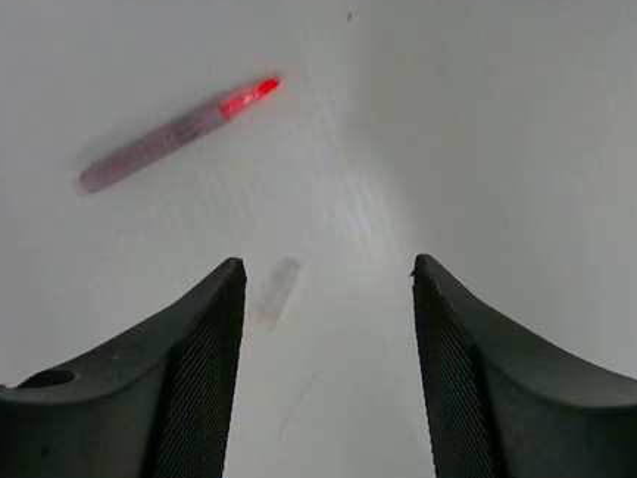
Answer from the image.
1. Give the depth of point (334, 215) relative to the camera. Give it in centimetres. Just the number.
25.5
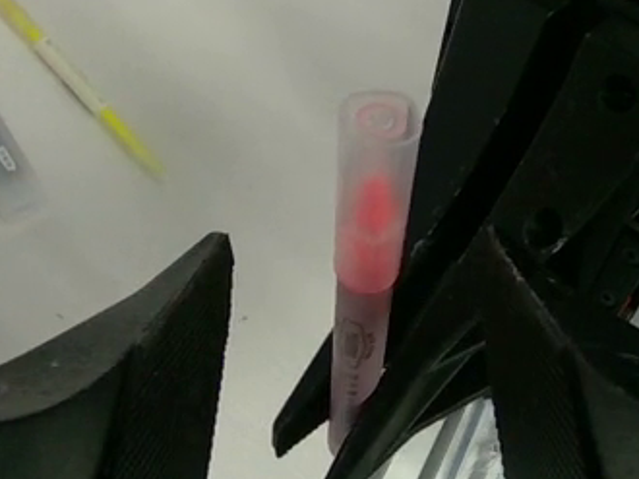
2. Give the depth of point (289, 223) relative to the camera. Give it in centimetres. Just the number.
45.6
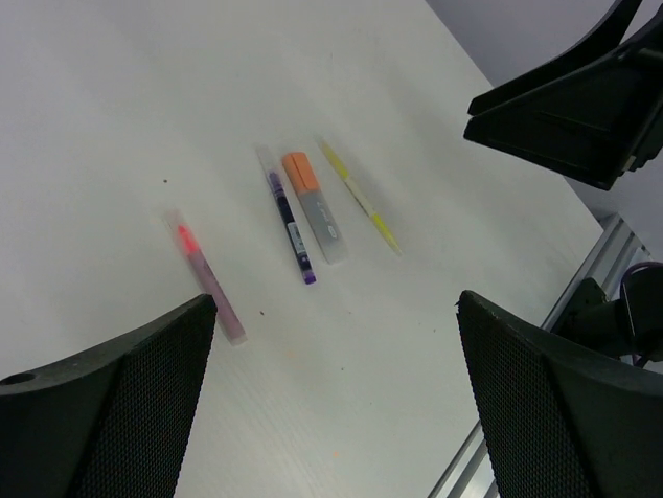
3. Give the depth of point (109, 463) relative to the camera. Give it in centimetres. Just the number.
8.2
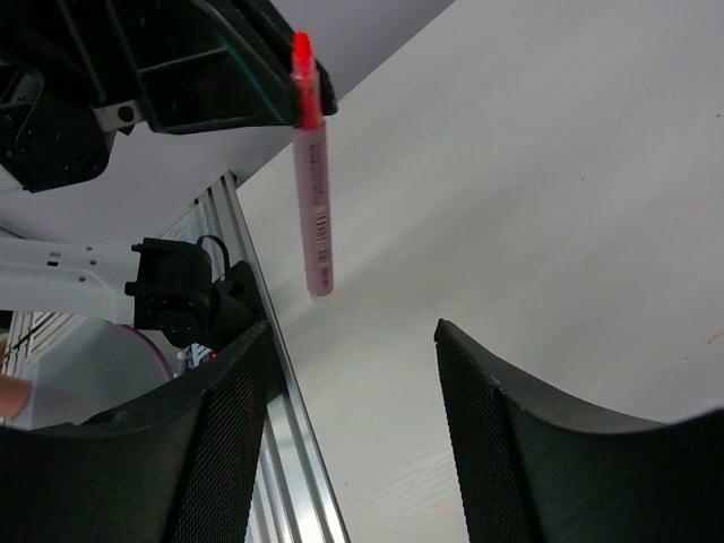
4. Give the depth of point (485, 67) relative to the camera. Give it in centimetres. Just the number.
51.0
